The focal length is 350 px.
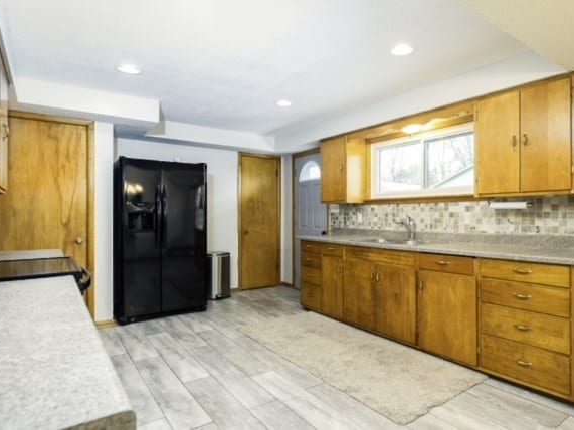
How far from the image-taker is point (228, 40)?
2257 millimetres

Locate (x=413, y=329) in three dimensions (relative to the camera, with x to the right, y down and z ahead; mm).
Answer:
(1060, 957, 2961)

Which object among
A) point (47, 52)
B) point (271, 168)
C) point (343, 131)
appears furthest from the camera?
point (271, 168)

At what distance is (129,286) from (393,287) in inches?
103

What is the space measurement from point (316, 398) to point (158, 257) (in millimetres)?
2287

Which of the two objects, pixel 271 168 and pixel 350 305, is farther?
pixel 271 168

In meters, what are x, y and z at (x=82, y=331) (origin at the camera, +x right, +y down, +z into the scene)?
(-0.48, 0.28, 0.81)

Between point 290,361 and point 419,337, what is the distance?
43.3 inches

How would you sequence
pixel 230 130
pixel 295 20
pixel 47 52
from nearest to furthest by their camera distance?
pixel 295 20, pixel 47 52, pixel 230 130

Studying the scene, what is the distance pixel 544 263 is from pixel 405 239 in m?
1.50

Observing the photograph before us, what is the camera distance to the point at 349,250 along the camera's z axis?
11.7 ft

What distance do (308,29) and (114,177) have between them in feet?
8.53

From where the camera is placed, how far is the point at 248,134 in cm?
487

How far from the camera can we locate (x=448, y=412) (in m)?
2.06

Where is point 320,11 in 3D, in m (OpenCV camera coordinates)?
(0.18, -1.13, 1.94)

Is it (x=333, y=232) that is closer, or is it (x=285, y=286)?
(x=333, y=232)

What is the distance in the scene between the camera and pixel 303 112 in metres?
3.90

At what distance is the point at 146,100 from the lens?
3439 mm

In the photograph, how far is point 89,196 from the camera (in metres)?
3.48

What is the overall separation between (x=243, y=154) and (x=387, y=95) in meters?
2.46

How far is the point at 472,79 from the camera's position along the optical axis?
2782 mm

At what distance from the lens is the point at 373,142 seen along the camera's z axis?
4106mm
